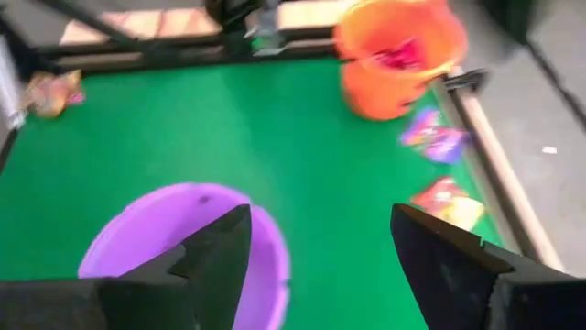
The real-world width of the purple packet seen at column 444, row 149 is close to 5.1 cm.
The Euclidean distance from the purple bucket seen at column 171, row 212 to the orange bucket seen at column 379, row 23 measures 41.3 cm.
Between the purple bucket seen at column 171, row 212 and the orange bucket seen at column 379, row 23, the nearer to the camera turns out to be the purple bucket.
